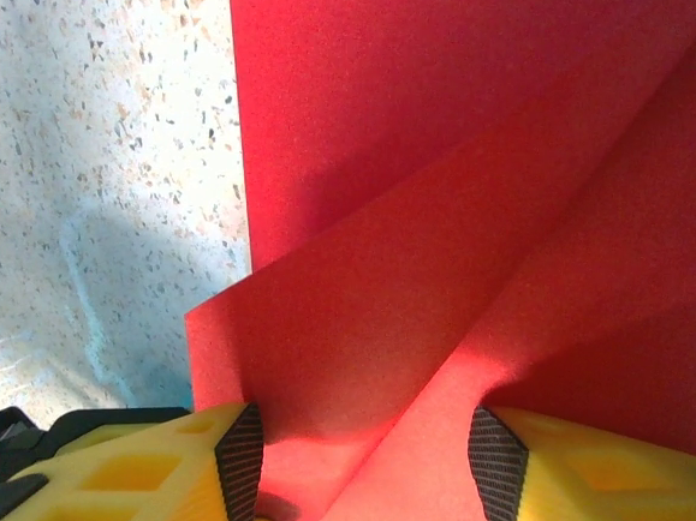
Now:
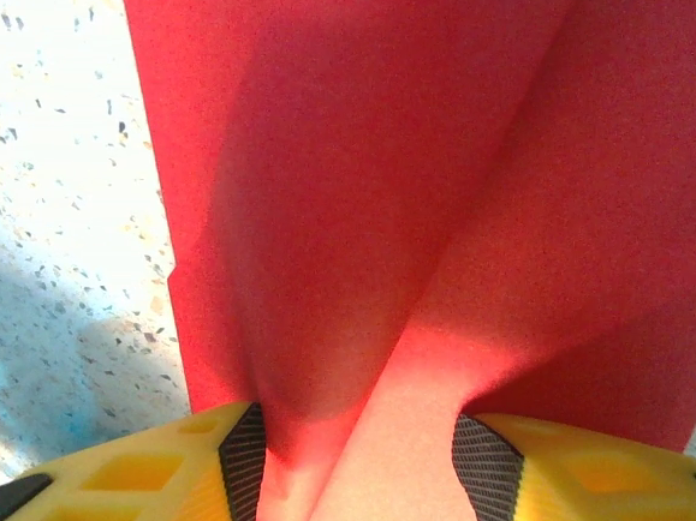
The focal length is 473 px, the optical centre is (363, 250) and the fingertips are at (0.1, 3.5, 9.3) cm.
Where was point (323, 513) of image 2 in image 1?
[351, 496]
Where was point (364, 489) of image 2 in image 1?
[389, 474]
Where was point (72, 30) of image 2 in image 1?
[182, 59]
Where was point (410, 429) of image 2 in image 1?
[432, 414]
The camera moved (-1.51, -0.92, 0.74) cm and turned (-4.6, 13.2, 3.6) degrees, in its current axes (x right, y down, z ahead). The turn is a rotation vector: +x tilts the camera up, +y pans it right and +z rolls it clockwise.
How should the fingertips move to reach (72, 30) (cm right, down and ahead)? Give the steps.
Match in image 1: (182, 59)
Lens distortion: small
Corrected for the turn = (182, 59) rotated by (4.6, -13.2, -3.6) degrees = (16, 1)
Parallax in x = 16 - 72 = -56 px
Pixels from centre = 16 - 363 = -347 px
Depth = (focal length * move right - pixels from centre * move ahead) / parallax = (473 * (-1.51) - (-347) * 0.74) / (-56) = (-714.23 - (-256.78)) / (-56) = -457.45 / (-56) = 8.2 cm
Right of the camera = (x - centre x) * depth / focal length = (72 - 363) * 8.2 / 473 = -5.0 cm
Down from the camera = (y - centre y) * depth / focal length = (30 - 250) * 8.2 / 473 = -3.8 cm
Offset = (right, down, depth) - fingertips = (-5.0, -3.8, 8.2) - (0.1, 3.5, 9.3) = (-5.1, -7.3, -1.1) cm
Would the fingertips close on that exact spot? no
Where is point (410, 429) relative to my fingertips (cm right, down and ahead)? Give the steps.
Match in image 1: (432, 414)
Lens distortion: small
Corrected for the turn = (432, 414) rotated by (4.6, -13.2, -3.6) degrees = (331, 370)
Parallax in x = 331 - 410 = -79 px
Pixels from centre = 331 - 363 = -32 px
Depth = (focal length * move right - pixels from centre * move ahead) / parallax = (473 * (-1.51) - (-32) * 0.74) / (-79) = (-714.23 - (-23.68)) / (-79) = -690.55 / (-79) = 8.7 cm
Right of the camera = (x - centre x) * depth / focal length = (410 - 363) * 8.7 / 473 = 0.9 cm
Down from the camera = (y - centre y) * depth / focal length = (429 - 250) * 8.7 / 473 = 3.3 cm
Offset = (right, down, depth) - fingertips = (0.9, 3.3, 8.7) - (0.1, 3.5, 9.3) = (0.8, -0.2, -0.6) cm
Would the fingertips close on that exact spot? yes
